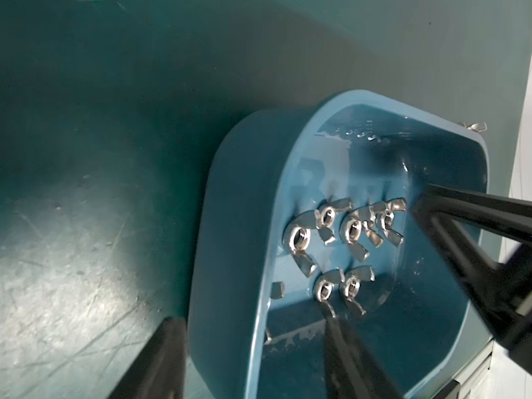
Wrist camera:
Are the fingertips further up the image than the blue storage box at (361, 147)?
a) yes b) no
b)
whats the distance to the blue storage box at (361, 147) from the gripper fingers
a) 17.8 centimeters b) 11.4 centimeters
a)
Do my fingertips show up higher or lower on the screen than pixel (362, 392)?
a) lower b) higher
b)
